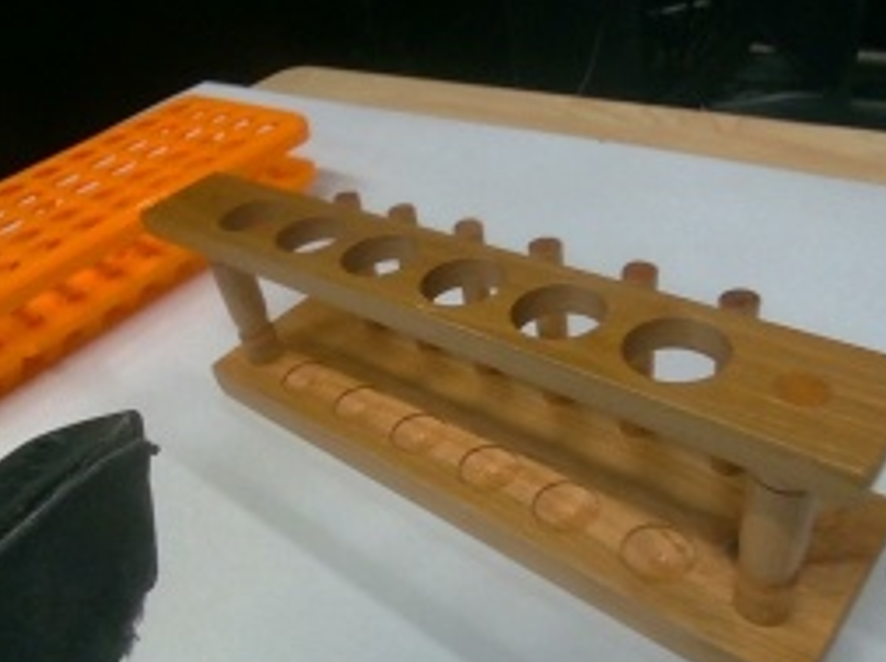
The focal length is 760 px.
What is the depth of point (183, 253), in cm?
38.8
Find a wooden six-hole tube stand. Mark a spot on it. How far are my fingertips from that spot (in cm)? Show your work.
Where the fingertips would meet: pixel (503, 443), depth ≈ 11.2 cm
Wooden six-hole tube stand: pixel (747, 460), depth ≈ 14.4 cm
Forward = object depth - fingertip depth = 14.4 - 11.2 = 3.2 cm
Right of the fingertips ≈ 4.9 cm
Down from the fingertips ≈ 0.5 cm
Distance = sqrt(forward^2 + right^2 + down^2) = sqrt(3.2^2 + 4.9^2 + 0.5^2) = 5.9 cm
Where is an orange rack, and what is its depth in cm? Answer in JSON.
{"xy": [29, 264], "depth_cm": 34.1}
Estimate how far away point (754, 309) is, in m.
0.187
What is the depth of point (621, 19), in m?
1.524
